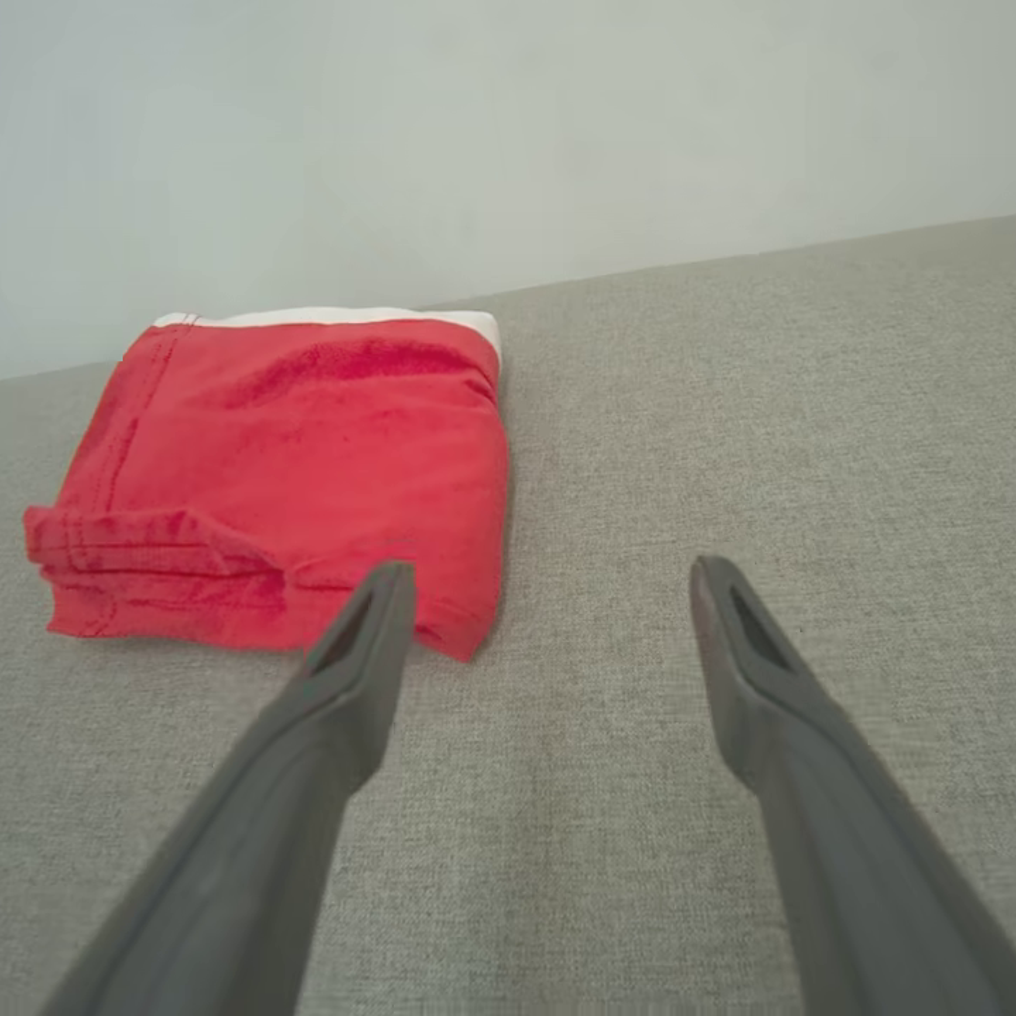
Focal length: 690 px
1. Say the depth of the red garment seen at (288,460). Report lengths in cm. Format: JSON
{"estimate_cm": 24.8}
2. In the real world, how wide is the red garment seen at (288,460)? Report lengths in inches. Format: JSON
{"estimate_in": 6.4}
